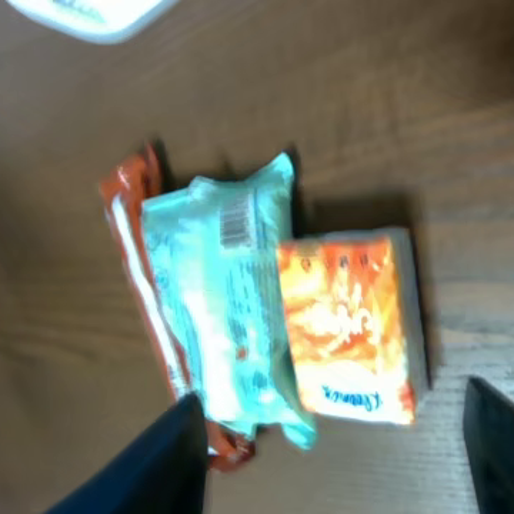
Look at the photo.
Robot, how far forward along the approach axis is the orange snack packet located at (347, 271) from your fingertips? 9 cm
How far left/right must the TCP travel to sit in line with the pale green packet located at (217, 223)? 5 cm left
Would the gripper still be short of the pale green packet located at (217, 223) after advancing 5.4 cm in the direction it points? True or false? true
